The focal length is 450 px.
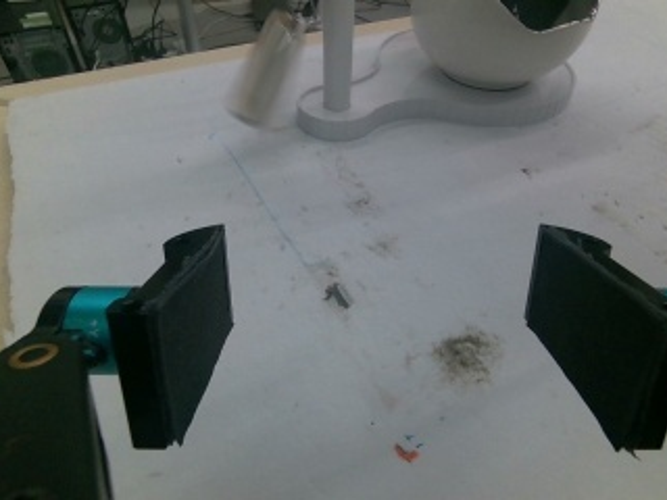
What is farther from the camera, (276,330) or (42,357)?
(276,330)

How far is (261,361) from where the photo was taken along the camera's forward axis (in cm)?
20.1

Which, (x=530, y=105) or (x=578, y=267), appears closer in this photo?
(x=578, y=267)

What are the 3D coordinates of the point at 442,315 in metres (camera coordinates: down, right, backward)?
(0.032, 0.053, -0.219)

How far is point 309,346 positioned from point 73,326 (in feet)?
0.446

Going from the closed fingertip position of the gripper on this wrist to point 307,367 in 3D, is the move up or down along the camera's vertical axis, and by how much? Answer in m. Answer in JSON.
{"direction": "down", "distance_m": 0.044}

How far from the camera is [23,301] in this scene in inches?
8.74

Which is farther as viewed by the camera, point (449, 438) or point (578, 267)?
point (449, 438)

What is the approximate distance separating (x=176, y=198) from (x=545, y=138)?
0.264 m

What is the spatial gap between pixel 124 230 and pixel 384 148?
176 millimetres

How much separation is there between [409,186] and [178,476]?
204 millimetres

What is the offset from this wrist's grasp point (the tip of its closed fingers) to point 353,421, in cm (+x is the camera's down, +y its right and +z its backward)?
(6.2, -0.3, -6.9)

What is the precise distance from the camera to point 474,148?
32.0 centimetres

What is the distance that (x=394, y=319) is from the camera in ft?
0.714

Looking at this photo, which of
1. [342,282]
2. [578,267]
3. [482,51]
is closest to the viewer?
[578,267]

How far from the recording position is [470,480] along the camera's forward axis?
0.549ft

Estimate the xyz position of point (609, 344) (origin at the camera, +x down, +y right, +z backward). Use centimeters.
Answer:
(1.7, 4.9, -7.9)

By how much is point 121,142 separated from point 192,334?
0.279 metres

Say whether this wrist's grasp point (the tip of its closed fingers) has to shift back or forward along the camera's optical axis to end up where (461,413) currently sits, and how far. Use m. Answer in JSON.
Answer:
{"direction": "forward", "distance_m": 0.072}

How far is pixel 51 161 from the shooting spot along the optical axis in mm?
300

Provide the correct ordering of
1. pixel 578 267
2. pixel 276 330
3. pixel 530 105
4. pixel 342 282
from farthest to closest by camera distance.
pixel 530 105 → pixel 342 282 → pixel 276 330 → pixel 578 267

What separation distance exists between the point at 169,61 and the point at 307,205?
0.269 meters

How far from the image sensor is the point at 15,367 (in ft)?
0.209

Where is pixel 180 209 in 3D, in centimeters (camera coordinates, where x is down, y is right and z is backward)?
(-2.4, -9.0, -26.9)

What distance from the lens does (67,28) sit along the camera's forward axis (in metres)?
1.265

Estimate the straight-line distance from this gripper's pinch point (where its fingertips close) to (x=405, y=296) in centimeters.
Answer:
11.7

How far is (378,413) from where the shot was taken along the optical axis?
185 mm
